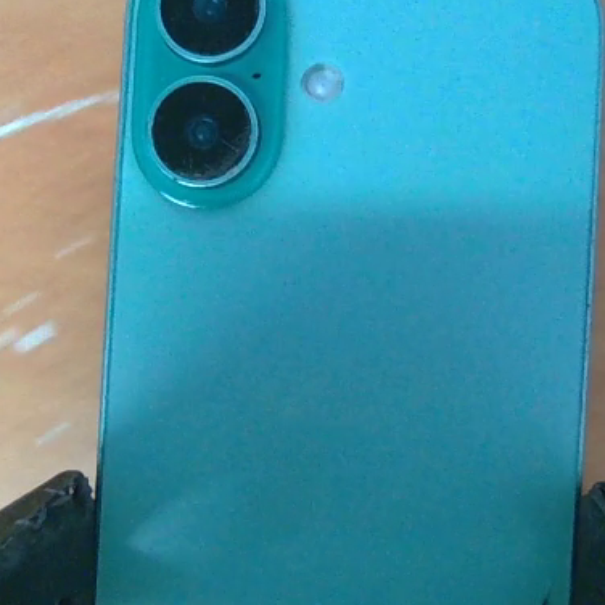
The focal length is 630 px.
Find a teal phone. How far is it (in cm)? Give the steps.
Pixel: (351, 245)
Edges: (109, 302), (589, 327)
Size in pixels = √((589 − 109)² + (327 − 302)²) = 481 px
True size ≈ 7.0 cm
Depth = focal length × true size ÷ size in pixels = 630 × 7.0 ÷ 481 = 9.2 cm
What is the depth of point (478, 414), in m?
0.090
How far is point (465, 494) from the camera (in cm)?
9.0
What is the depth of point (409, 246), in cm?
9.1
